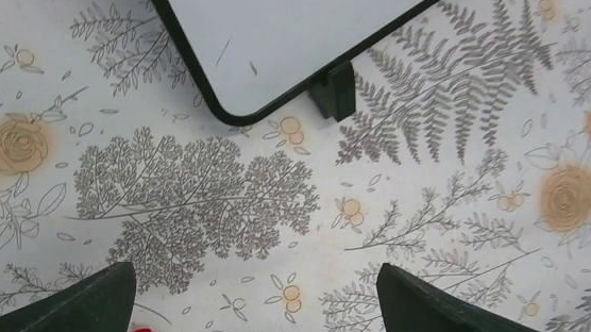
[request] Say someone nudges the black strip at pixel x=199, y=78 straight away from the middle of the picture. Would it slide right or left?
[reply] Left
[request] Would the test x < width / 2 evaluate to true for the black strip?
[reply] Yes
